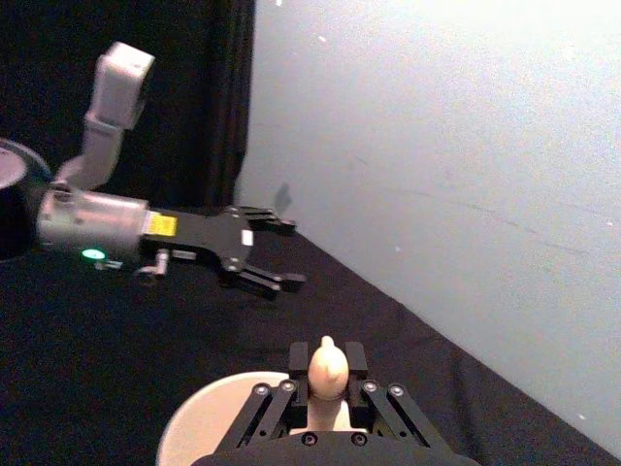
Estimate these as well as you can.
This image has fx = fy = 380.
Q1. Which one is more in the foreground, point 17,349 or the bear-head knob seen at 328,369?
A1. the bear-head knob seen at 328,369

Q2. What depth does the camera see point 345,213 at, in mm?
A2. 670 millimeters

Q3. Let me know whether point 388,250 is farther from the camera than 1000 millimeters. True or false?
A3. false

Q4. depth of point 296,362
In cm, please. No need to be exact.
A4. 15 centimeters

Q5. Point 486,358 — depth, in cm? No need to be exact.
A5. 47 centimeters

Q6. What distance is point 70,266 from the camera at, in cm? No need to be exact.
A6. 50 centimeters

